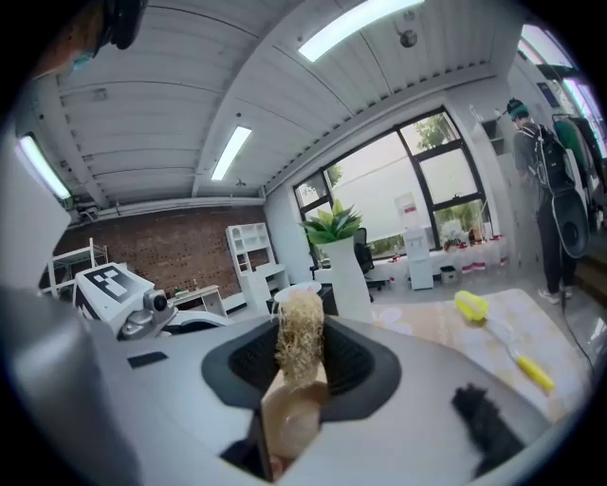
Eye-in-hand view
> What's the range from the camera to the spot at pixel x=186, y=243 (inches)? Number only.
99.3
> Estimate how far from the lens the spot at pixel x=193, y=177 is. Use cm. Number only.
219.8
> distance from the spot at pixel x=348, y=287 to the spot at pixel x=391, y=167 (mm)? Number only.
2639
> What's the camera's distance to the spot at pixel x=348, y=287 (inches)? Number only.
12.6
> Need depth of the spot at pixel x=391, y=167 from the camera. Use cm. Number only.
207.3
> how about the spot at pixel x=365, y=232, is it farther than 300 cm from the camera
no
